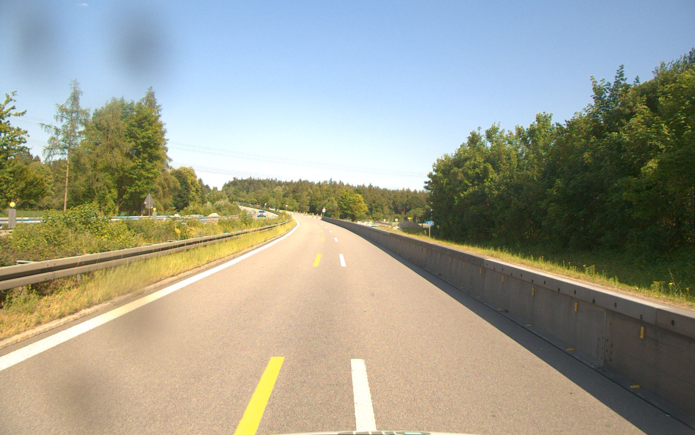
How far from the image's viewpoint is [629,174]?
80.9 feet

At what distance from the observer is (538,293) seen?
821cm

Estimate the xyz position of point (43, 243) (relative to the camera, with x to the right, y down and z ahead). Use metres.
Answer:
(-5.68, 0.52, 10.74)

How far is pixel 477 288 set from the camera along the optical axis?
11.5 m

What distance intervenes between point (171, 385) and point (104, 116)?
189ft

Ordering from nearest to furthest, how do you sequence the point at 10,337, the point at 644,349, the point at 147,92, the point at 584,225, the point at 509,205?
the point at 644,349
the point at 10,337
the point at 584,225
the point at 509,205
the point at 147,92

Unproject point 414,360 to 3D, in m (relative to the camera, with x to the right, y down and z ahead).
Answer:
(0.65, 1.50, 6.24)

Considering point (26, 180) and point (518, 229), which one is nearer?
point (518, 229)

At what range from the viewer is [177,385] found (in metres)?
5.27

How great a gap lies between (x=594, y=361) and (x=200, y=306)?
6.37m

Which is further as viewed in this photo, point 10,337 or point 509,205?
point 509,205

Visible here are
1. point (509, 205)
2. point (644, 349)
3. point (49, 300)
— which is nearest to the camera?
point (644, 349)

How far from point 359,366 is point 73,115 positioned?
4754 cm

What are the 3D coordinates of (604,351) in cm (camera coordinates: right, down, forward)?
(265, 138, 616)

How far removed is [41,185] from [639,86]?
3818 cm

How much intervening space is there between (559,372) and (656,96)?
74.7 ft

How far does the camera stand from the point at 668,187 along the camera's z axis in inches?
758

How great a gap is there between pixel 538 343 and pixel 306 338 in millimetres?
2843

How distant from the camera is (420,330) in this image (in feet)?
26.0

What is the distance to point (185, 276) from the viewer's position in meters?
14.5

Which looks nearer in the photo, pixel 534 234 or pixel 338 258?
pixel 338 258

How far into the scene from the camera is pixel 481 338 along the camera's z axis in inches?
294

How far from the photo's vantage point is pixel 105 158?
53263 millimetres
